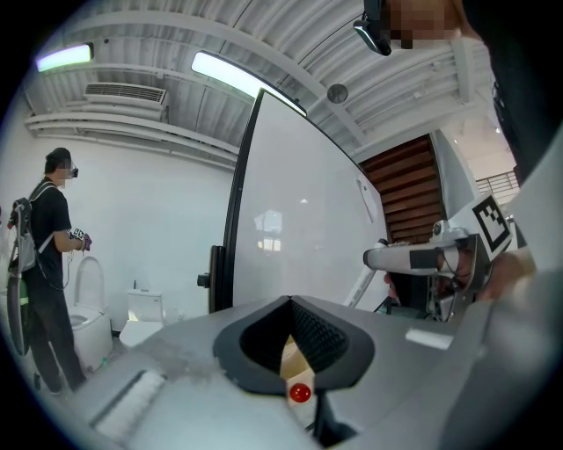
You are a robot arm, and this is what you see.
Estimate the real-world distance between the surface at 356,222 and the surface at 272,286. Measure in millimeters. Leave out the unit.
518
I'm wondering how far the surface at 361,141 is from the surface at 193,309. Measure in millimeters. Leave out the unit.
3408
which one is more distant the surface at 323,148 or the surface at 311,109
surface at 311,109
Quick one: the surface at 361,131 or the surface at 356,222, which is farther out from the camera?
surface at 361,131
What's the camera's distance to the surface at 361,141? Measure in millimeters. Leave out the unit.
1554
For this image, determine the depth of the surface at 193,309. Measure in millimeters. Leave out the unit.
1476
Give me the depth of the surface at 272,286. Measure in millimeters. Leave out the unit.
270
